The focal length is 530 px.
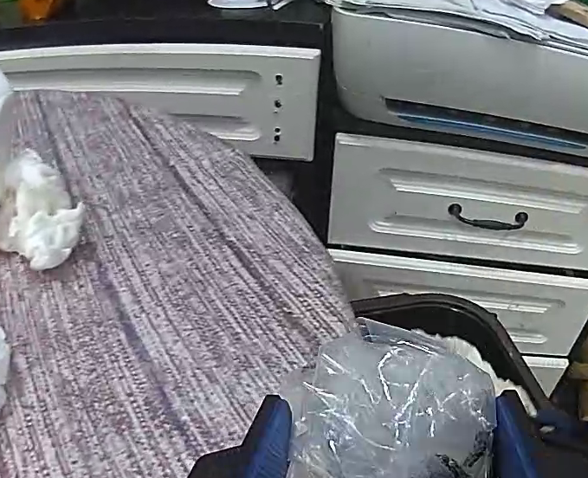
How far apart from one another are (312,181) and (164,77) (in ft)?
0.793

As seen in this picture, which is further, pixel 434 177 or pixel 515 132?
pixel 434 177

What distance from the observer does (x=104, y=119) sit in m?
0.454

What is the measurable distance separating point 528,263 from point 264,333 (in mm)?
597

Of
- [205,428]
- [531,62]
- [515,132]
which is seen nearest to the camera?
[205,428]

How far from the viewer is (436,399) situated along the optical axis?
0.362ft

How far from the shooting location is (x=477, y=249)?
726 millimetres

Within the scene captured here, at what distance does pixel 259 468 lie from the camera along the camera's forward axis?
0.292 ft

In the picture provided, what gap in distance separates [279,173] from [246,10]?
0.745 ft

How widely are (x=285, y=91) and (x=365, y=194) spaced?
0.179 meters

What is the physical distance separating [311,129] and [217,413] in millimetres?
484

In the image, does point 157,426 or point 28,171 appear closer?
point 157,426

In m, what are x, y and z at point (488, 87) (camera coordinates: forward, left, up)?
(0.552, -0.213, 0.174)

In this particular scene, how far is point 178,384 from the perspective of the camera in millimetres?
233

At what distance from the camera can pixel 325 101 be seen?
64.5cm

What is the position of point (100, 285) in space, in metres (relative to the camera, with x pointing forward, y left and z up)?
(0.285, 0.110, -0.024)

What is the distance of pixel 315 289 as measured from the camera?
0.927 feet

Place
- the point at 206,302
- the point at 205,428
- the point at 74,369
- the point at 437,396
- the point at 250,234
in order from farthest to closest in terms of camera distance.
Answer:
the point at 250,234
the point at 206,302
the point at 74,369
the point at 205,428
the point at 437,396

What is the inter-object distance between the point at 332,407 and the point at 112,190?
29.2 centimetres

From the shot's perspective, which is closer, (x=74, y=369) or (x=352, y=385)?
(x=352, y=385)

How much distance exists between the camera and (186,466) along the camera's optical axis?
0.654 ft

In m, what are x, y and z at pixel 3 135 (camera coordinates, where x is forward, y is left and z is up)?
(0.285, 0.179, 0.063)

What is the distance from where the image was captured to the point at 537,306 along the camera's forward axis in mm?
755
